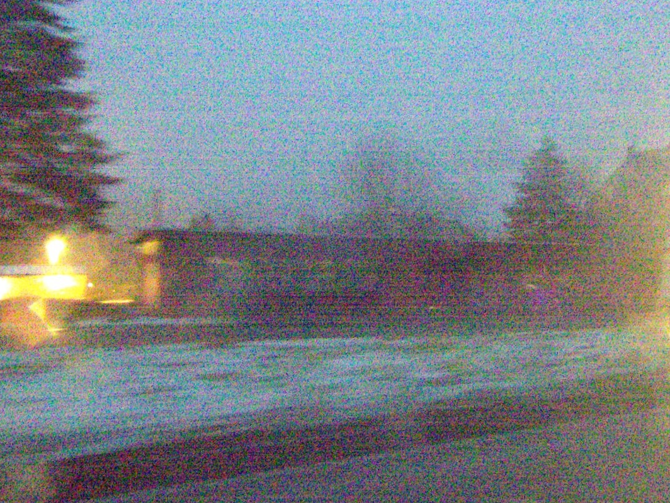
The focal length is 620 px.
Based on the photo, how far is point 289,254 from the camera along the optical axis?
33434 millimetres

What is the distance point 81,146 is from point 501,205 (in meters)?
53.3

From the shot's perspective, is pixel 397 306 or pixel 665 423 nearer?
pixel 665 423

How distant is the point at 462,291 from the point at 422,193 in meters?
9.78

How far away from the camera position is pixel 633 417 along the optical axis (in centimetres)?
722

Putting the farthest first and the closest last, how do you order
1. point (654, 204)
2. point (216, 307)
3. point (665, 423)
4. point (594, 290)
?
point (654, 204) > point (594, 290) > point (216, 307) > point (665, 423)

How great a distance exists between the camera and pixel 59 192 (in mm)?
30038

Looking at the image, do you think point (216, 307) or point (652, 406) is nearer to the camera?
point (652, 406)

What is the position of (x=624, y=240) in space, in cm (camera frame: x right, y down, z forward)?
(2182, -74, 4758)

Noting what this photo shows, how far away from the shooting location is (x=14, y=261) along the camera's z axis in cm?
4980

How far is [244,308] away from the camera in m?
31.9

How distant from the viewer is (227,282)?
3923 centimetres

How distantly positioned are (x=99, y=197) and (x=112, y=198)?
0.65m

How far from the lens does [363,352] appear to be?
1333cm

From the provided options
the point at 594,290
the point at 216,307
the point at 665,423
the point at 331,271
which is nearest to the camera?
the point at 665,423

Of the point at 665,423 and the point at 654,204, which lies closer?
the point at 665,423

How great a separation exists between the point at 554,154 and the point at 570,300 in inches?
1265

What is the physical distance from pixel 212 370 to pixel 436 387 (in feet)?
11.6

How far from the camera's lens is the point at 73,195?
30600 mm

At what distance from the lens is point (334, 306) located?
34.2m

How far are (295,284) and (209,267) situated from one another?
188 inches

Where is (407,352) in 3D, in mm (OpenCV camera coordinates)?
(1506, 2044, 12978)

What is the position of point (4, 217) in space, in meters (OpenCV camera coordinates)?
(-16.91, -1.67, 31.32)
